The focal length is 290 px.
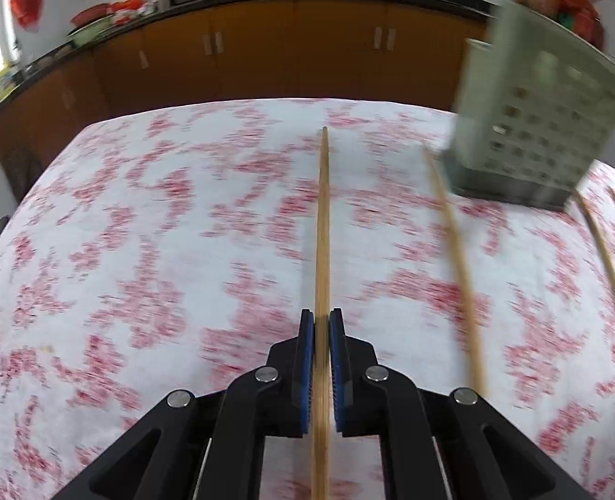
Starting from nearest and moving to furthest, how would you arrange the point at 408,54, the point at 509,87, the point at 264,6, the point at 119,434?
the point at 119,434, the point at 509,87, the point at 264,6, the point at 408,54

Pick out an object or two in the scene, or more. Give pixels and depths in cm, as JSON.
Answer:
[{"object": "bamboo chopstick", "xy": [323, 224], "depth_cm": 16.6}]

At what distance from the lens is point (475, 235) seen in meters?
0.16

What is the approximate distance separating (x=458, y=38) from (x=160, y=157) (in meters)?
1.31

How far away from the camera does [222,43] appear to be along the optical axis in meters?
0.99

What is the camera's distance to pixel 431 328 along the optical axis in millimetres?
125

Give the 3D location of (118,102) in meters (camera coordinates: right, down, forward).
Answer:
(-1.079, -0.821, 1.186)

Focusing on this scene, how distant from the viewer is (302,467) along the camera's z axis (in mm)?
90

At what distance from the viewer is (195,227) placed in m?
0.17

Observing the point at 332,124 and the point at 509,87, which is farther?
the point at 332,124

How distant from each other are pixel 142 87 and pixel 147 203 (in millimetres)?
1460

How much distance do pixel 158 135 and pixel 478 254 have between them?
29.4 cm

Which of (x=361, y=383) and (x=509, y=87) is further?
(x=509, y=87)

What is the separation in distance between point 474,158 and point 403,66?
1.19m

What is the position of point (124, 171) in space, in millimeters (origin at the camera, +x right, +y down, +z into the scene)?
(-164, -68, 210)

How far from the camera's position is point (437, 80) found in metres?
1.05

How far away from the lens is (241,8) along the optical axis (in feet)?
2.81

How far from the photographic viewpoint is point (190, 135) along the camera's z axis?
0.769ft
